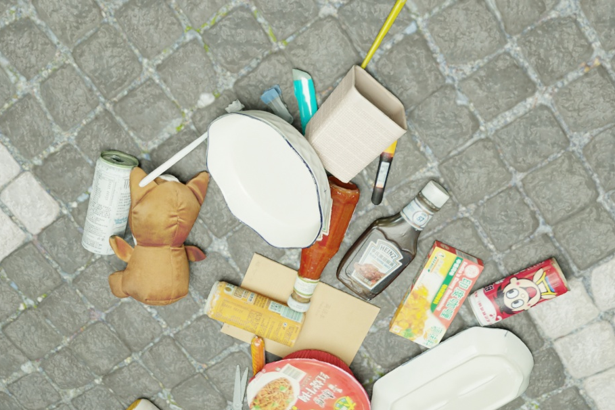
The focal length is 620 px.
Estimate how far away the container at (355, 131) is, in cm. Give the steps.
Endpoints: (390, 92), (324, 169)
Physical size ≈ 13.1 cm
Size in the image = √((390 - 324)² + (169 - 92)²) = 101 px
Distance from the camera = focal length × physical size / size in the image = 620 × 13.1 / 101 = 80.4 cm
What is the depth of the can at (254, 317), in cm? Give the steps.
Endpoints: (208, 296), (300, 330)
Physical size ≈ 14.8 cm
Size in the image = √((300 - 208)² + (330 - 296)²) = 98 px
Distance from the camera = focal length × physical size / size in the image = 620 × 14.8 / 98 = 93.6 cm
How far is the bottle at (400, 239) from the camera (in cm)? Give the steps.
Endpoints: (442, 185), (349, 289)
Physical size ≈ 19.8 cm
Size in the image = √((442 - 349)² + (289 - 185)²) = 140 px
Distance from the camera = focal length × physical size / size in the image = 620 × 19.8 / 140 = 87.7 cm
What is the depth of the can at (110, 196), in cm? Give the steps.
Endpoints: (119, 150), (99, 254)
Physical size ≈ 15.6 cm
Size in the image = √((119 - 99)² + (254 - 150)²) = 106 px
Distance from the camera = focal length × physical size / size in the image = 620 × 15.6 / 106 = 91.2 cm
